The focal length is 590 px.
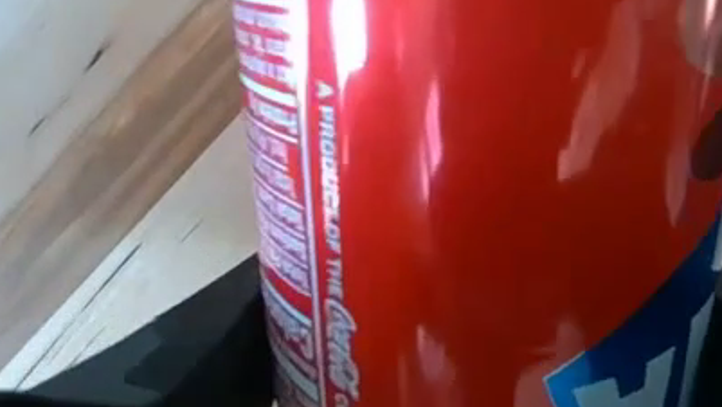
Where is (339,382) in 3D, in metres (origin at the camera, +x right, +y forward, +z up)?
(-0.002, 0.073, -0.022)

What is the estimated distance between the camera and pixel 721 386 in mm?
70

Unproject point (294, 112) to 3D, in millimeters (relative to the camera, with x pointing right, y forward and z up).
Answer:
(-7, 63, 10)

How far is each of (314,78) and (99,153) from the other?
62 millimetres

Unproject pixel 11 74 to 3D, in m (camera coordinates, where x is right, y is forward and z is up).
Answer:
(-0.057, 0.098, 0.021)

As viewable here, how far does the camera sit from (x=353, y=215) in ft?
0.206

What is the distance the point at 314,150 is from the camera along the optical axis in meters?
0.063

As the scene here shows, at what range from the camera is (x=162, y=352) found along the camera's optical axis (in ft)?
0.231

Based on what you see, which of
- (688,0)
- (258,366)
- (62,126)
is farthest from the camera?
(62,126)

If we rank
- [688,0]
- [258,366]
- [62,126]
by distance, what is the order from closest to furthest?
1. [688,0]
2. [258,366]
3. [62,126]

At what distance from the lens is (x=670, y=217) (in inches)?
2.33

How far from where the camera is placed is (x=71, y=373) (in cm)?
6.7

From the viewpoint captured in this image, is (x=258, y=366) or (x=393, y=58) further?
(x=258, y=366)

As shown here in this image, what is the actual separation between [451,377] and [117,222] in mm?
75

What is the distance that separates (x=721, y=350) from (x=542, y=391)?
0.026 m

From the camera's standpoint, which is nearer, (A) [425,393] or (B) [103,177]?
(A) [425,393]

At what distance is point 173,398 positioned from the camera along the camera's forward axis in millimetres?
61

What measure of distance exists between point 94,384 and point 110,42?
60mm

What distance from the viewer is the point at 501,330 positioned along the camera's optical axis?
0.203 feet

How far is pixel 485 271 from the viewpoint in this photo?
0.196 feet

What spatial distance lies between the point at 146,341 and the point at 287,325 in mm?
17

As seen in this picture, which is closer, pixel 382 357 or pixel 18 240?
pixel 382 357
